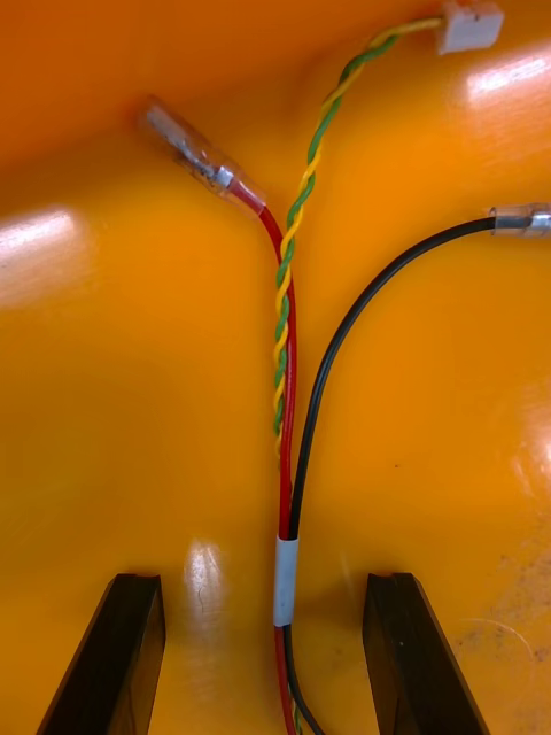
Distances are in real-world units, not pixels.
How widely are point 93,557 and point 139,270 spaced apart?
63mm

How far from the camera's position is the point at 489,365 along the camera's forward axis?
0.282 ft

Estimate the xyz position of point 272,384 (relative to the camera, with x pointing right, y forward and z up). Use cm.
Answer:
(0.1, 8.7, -0.3)

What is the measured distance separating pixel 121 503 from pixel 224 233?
59mm

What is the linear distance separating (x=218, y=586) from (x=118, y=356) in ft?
0.183

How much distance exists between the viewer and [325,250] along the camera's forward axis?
8.0 cm

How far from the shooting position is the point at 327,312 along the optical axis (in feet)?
0.272

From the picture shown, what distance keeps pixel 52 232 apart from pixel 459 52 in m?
0.073

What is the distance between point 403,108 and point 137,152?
44mm

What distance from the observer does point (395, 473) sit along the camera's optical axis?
0.093 metres

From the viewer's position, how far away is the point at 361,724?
11.3 cm

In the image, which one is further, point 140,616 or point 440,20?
point 140,616

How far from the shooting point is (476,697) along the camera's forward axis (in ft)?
0.362

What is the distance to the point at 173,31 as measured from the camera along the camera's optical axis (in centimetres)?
6.8

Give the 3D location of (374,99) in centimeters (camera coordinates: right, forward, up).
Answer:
(1.8, 7.3, 4.3)

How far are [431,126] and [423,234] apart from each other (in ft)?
0.056

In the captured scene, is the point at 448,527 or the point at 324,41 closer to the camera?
the point at 324,41

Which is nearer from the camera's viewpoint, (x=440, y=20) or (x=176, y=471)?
(x=440, y=20)

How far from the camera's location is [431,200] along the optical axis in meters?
0.077

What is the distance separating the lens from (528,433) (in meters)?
0.090

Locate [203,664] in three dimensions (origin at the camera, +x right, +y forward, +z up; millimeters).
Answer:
(-15, 107, -71)
